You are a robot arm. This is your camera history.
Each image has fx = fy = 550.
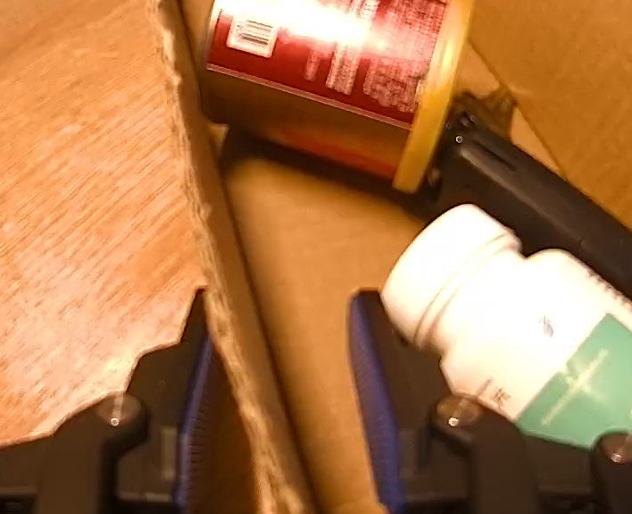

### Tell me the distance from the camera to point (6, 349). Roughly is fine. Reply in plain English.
The depth at point (6, 349) is 12 cm.

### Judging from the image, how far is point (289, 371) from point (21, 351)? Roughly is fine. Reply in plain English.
From point (289, 371) to point (21, 351) it is 7 cm.

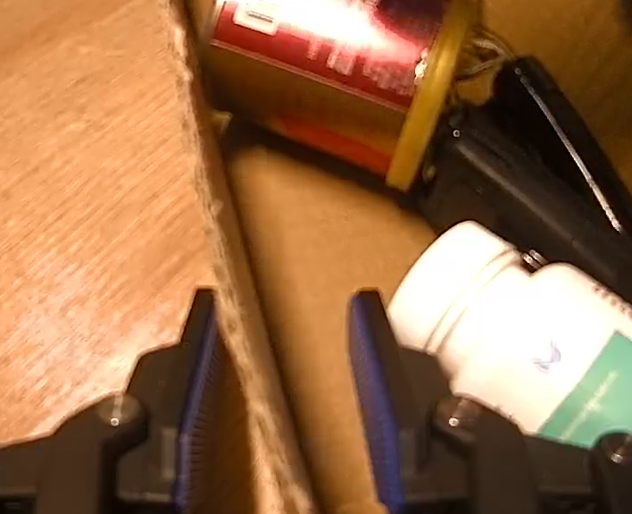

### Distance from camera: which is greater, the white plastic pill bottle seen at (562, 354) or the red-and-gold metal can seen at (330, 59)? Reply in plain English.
In this photo, of the white plastic pill bottle seen at (562, 354) and the red-and-gold metal can seen at (330, 59), the more distant one is the red-and-gold metal can.

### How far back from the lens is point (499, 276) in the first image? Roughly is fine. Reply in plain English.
Along the camera's viewing axis, point (499, 276) in the first image is 10 cm out.

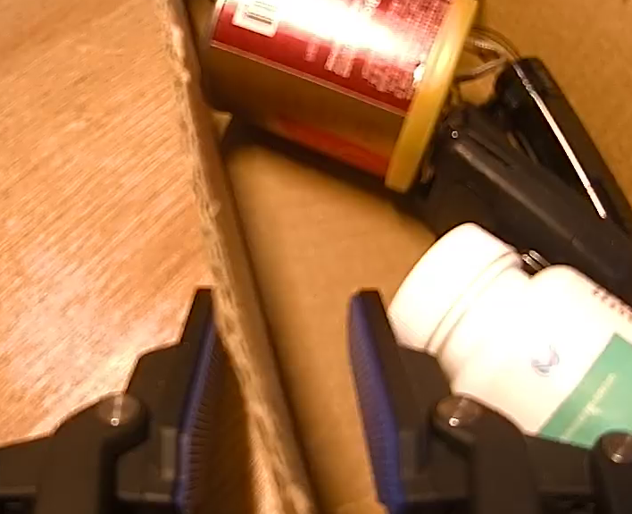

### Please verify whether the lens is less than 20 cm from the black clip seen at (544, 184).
Yes.

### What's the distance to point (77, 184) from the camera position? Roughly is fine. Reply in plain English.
Along the camera's viewing axis, point (77, 184) is 15 cm out.

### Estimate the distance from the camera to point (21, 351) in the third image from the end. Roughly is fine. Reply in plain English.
The distance between the lens and point (21, 351) in the third image from the end is 12 cm.

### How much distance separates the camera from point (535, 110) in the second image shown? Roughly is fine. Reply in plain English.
Seen from the camera, point (535, 110) in the second image shown lies at a depth of 15 cm.

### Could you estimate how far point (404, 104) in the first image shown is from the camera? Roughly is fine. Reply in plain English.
The distance between the camera and point (404, 104) in the first image shown comes out to 12 cm.

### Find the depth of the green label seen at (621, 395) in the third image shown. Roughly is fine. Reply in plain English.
The depth at the green label seen at (621, 395) in the third image shown is 9 cm.

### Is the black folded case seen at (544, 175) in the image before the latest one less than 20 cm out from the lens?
Yes.

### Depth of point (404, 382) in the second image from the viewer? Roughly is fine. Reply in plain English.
From the lens, point (404, 382) in the second image is about 9 cm away.

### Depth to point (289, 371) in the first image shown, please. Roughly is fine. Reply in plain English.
The depth of point (289, 371) in the first image shown is 13 cm.

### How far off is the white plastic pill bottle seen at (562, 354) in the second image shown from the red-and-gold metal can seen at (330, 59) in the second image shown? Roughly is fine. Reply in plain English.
The real-world distance between the red-and-gold metal can seen at (330, 59) in the second image shown and the white plastic pill bottle seen at (562, 354) in the second image shown is approximately 8 cm.

